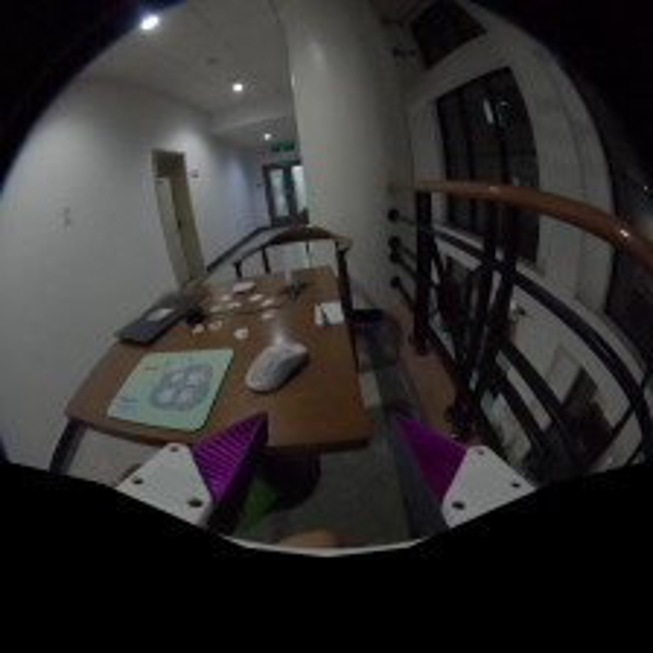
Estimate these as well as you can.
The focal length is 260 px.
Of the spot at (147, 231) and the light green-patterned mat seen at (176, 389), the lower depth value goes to the light green-patterned mat seen at (176, 389).
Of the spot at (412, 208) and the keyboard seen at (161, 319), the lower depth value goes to the keyboard seen at (161, 319).
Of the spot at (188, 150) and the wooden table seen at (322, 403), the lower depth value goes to the wooden table seen at (322, 403).
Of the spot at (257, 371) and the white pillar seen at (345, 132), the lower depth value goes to the spot at (257, 371).
